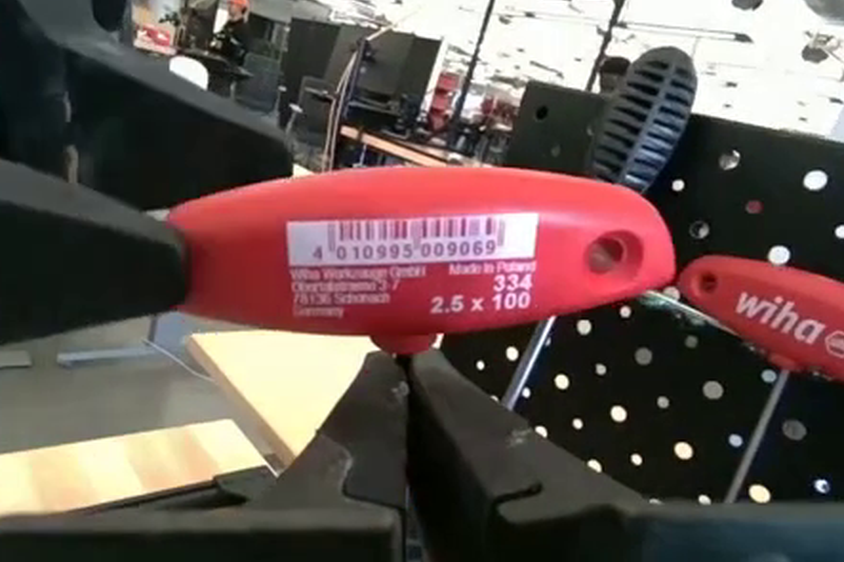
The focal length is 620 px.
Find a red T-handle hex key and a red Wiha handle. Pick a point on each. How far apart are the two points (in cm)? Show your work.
Red T-handle hex key: at (433, 265), depth ≈ 8.6 cm
Red Wiha handle: at (814, 328), depth ≈ 16.9 cm
Offset across the image ≈ 11.9 cm
Depth offset = 16.9 - 8.6 = 8.3 cm
Total distance = sqrt(offset across the image^2 + depth offset^2) = sqrt(11.9^2 + 8.3^2) = 14.5 cm
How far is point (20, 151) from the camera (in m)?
0.140
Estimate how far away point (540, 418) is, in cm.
26.1
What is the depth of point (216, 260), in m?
0.088
